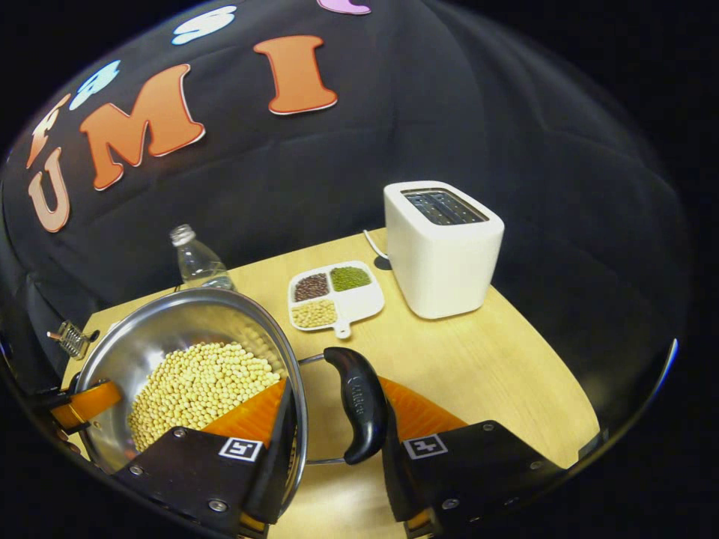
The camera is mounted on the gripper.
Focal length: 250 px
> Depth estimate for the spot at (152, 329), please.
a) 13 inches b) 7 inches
b
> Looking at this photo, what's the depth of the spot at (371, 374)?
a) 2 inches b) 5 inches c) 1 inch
b
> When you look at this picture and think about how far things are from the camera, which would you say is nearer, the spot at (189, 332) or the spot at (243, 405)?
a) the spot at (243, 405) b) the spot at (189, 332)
a
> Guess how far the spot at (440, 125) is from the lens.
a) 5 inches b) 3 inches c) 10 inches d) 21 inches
d
